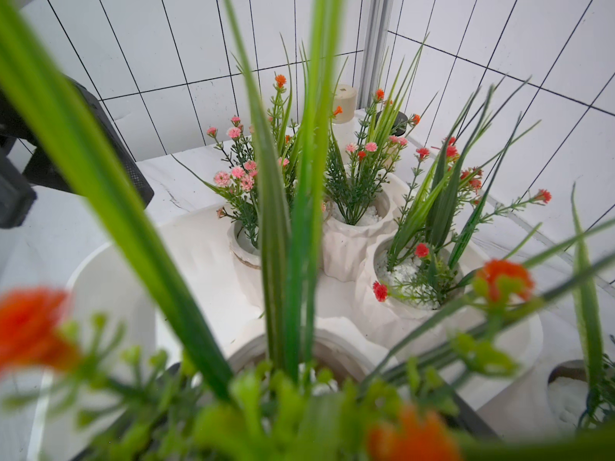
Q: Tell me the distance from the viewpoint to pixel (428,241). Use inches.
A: 7.9 in
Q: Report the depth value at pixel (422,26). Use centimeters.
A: 45.4 cm
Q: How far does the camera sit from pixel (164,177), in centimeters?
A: 44.3 cm
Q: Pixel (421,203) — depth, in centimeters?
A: 19.2 cm
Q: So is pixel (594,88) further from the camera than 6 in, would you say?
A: yes
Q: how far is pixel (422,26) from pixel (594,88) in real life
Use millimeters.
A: 274 mm
